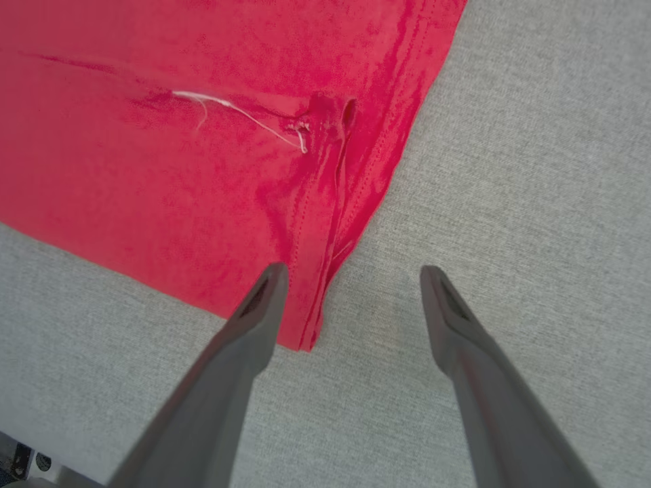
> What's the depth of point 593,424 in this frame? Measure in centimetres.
Approx. 14.8 centimeters
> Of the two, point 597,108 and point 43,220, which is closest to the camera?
Point 597,108
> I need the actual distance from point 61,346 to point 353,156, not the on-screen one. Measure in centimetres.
Approx. 18.9 centimeters
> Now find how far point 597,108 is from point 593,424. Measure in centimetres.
Approx. 14.9 centimeters
